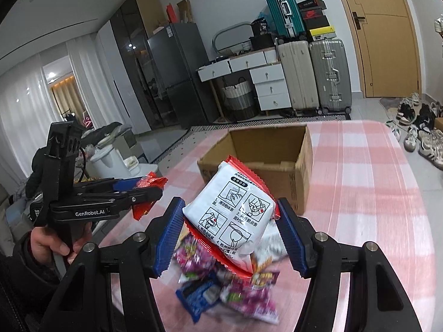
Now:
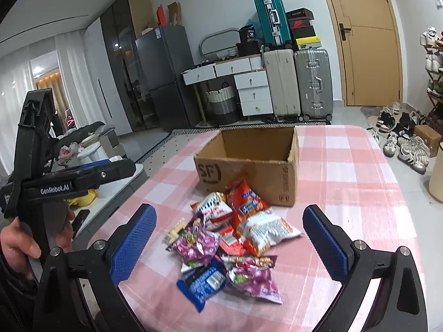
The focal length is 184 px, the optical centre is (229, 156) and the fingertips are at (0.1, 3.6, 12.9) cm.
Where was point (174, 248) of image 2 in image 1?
[174, 258]
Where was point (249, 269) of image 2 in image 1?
[244, 289]
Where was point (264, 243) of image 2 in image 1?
[265, 258]
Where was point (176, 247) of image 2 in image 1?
[175, 257]
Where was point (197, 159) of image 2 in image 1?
[200, 164]
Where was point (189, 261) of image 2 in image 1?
[187, 272]
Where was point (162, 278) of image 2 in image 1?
[163, 285]
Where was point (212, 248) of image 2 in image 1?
[209, 262]
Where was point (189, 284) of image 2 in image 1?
[186, 295]
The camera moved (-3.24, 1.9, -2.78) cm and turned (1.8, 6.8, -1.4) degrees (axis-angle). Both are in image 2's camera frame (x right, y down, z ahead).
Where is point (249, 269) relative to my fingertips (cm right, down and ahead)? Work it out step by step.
In image 1: (244, 289)
Lens distortion: large, but it has little effect on this depth
Without the rotation = (244, 289) rotated by (-1.8, -6.8, 1.4) degrees = (219, 298)
Parallax in x = 219 - 249 = -30 px
Pixels from centre = 219 - 229 = -10 px
Depth = (focal length · move right - pixels from centre · move ahead) / parallax = (184 · (-3.24) - (-10) · (-2.78)) / (-30) = (-596.16 - 27.8) / (-30) = -623.96 / (-30) = 20.8 cm
Right of the camera ≈ 2.7 cm
Down from the camera ≈ 15.0 cm
From the fingertips = (right, down, depth) - fingertips = (2.7, 15.0, 20.8) - (0.1, 3.6, 12.9) = (2.6, 11.4, 7.9) cm
Between the fingers? no
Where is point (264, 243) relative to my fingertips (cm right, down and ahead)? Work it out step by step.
In image 1: (265, 258)
Lens distortion: large, but it has little effect on this depth
Without the rotation = (265, 258) rotated by (-1.8, -6.8, 1.4) degrees = (241, 265)
Parallax in x = 241 - 264 = -23 px
Pixels from centre = 241 - 229 = 12 px
Depth = (focal length · move right - pixels from centre · move ahead) / parallax = (184 · (-3.24) - 12 · (-2.78)) / (-23) = (-596.16 - (-33.36)) / (-23) = -562.8 / (-23) = 24.5 cm
Right of the camera ≈ 5.2 cm
Down from the camera ≈ 12.8 cm
From the fingertips = (right, down, depth) - fingertips = (5.2, 12.8, 24.5) - (0.1, 3.6, 12.9) = (5.1, 9.2, 11.6) cm
Between the fingers? no
